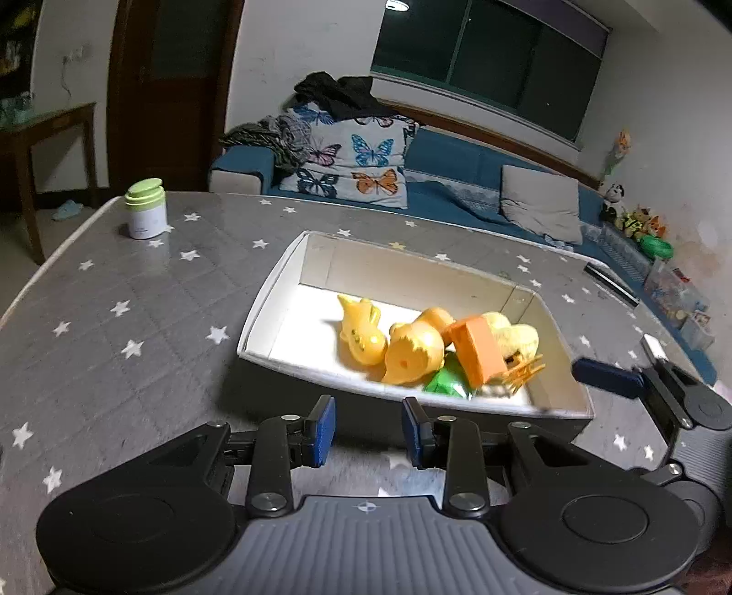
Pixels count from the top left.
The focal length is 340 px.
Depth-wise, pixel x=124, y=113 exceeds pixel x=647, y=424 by 110.0 cm.
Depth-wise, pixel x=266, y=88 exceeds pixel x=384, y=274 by 112.9 cm.
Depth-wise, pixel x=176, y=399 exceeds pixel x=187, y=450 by 16.2 cm.
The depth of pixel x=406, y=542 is 5.0 cm.
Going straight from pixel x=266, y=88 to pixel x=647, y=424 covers 208.2 cm.
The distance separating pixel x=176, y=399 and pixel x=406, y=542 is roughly 25.4 cm.
